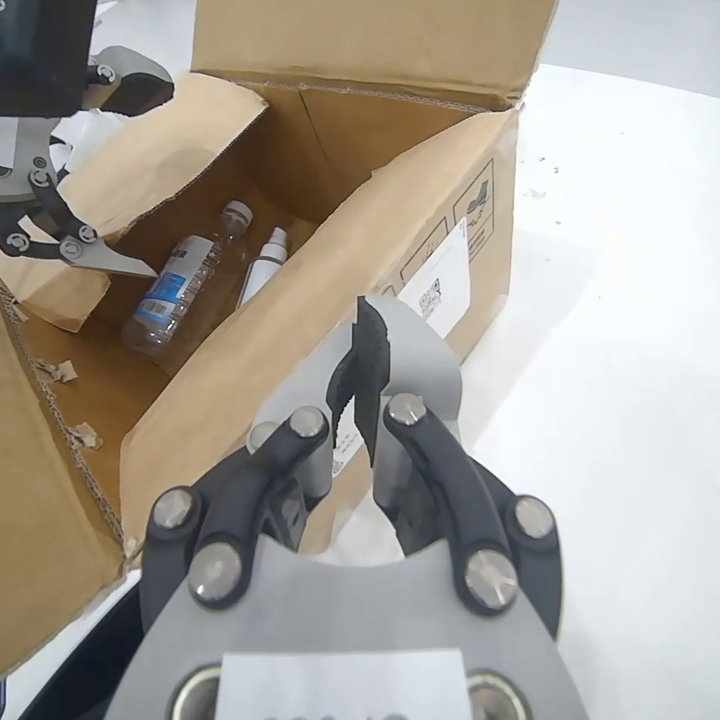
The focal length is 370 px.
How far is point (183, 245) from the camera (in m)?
0.332
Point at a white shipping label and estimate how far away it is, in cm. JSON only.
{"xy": [437, 293], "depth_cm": 18.4}
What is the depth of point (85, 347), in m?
0.261
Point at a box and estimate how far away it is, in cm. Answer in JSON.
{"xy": [353, 87], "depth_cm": 21.6}
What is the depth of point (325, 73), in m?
0.225
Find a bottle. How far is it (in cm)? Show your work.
Position in the image: (180, 306)
Endpoints: (149, 356), (248, 208)
Size in the image = √((248 − 149)² + (356 − 208)²) = 178 px
True size ≈ 16.6 cm
Depth = focal length × true size ÷ size in the image = 370 × 16.6 ÷ 178 = 34.5 cm
